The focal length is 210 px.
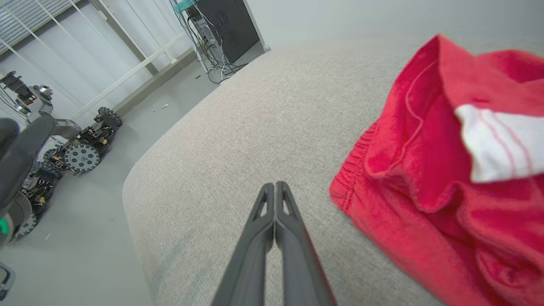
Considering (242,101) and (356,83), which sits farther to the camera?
(242,101)

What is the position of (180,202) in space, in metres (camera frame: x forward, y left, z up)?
(0.266, 0.115, -0.066)

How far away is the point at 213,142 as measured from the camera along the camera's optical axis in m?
0.321

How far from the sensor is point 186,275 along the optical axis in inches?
7.83

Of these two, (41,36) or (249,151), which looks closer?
(249,151)

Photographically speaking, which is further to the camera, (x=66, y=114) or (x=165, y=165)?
(x=66, y=114)

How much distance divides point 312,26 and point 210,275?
2.521ft

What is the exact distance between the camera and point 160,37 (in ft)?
5.701

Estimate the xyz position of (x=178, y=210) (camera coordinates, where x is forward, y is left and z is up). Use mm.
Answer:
(259, 114, -73)

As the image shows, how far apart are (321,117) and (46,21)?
2.074m

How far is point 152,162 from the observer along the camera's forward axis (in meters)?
0.384

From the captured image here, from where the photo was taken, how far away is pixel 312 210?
17.6cm

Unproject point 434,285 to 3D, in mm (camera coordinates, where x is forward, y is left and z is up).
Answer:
(102, -84, -69)

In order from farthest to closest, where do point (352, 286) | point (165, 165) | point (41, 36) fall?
point (41, 36) → point (165, 165) → point (352, 286)

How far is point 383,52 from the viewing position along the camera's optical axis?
317mm

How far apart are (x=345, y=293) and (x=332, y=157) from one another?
0.114 metres

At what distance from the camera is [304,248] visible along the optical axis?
64mm

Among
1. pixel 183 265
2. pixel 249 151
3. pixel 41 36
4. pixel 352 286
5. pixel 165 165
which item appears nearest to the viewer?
pixel 352 286

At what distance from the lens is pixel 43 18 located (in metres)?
1.299

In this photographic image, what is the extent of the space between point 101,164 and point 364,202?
1696mm

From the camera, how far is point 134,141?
1342mm

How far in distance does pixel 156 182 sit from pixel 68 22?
6.211 feet

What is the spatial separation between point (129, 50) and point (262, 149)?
77.91 inches
